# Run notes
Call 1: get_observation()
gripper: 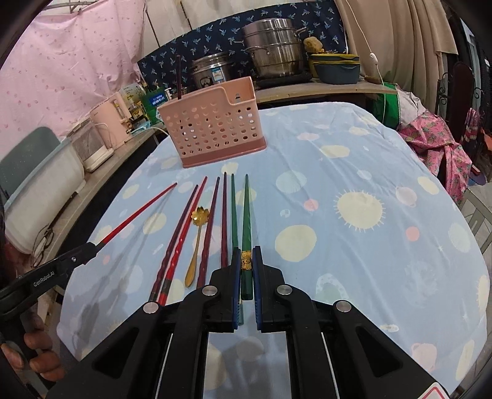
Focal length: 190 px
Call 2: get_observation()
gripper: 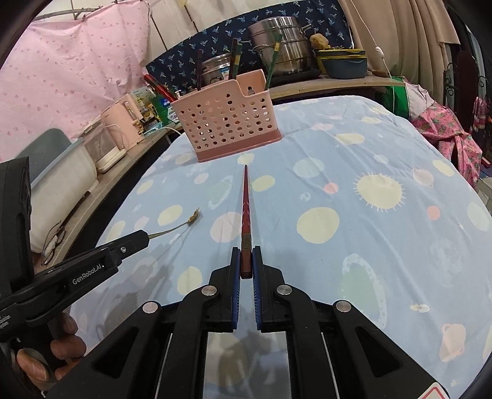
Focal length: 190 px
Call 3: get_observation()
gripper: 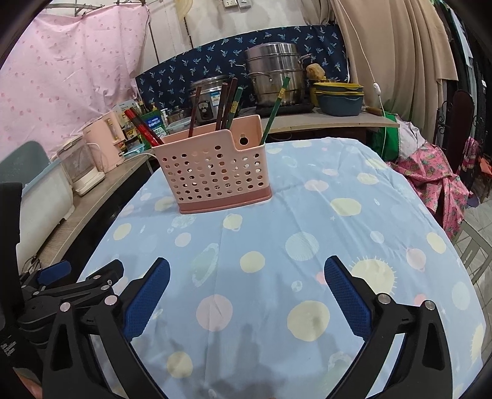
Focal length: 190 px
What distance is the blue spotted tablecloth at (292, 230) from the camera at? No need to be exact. The distance between the lens and the blue spotted tablecloth at (292, 230) is 27 cm.
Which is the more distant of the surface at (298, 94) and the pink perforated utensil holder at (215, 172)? In this photo, of the surface at (298, 94) and the pink perforated utensil holder at (215, 172), the more distant one is the surface at (298, 94).
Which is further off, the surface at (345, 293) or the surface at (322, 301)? Comparing the surface at (345, 293) with the surface at (322, 301), the object at greater depth is the surface at (322, 301).
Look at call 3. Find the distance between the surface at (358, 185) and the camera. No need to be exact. Looking through the camera, the surface at (358, 185) is about 33 cm away.
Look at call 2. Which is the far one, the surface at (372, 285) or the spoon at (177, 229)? For the surface at (372, 285) versus the spoon at (177, 229), the deeper object is the spoon at (177, 229).
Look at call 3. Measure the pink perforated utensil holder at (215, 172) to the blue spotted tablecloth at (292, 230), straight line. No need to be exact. The real-world distance between the pink perforated utensil holder at (215, 172) and the blue spotted tablecloth at (292, 230) is approximately 15 cm.
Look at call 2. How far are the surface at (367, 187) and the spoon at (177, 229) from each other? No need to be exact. Straight-line distance, the surface at (367, 187) to the spoon at (177, 229): 26 cm.
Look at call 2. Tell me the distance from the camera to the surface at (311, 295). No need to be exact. The estimated depth of the surface at (311, 295) from the camera is 14 cm.
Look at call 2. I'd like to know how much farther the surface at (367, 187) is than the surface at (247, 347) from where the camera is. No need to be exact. Behind the surface at (247, 347), at a greater camera distance, sits the surface at (367, 187), by 8 cm.
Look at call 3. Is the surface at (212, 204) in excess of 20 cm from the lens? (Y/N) Y.
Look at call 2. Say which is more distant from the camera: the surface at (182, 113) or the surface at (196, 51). Depth comparison of the surface at (182, 113) and the surface at (196, 51): the farther is the surface at (196, 51).
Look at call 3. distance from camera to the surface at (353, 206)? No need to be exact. The surface at (353, 206) has a depth from the camera of 28 cm.
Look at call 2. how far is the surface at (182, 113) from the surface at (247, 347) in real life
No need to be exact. Going straight from the surface at (247, 347) to the surface at (182, 113) covers 37 cm.
